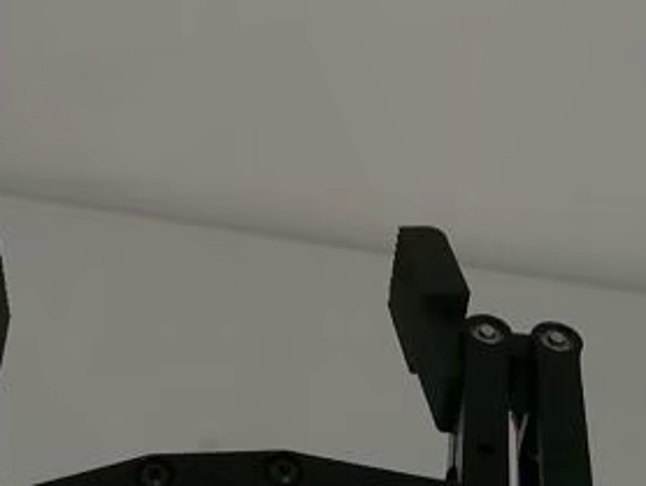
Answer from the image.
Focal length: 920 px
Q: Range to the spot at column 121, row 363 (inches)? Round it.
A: Looks like 15 in.
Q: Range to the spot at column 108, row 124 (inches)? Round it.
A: Looks like 17 in.
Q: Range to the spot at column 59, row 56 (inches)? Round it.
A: Looks like 16 in.
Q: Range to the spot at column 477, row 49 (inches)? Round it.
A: Looks like 15 in.
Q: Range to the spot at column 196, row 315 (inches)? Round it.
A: Looks like 16 in.
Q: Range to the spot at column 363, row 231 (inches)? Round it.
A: Looks like 18 in.
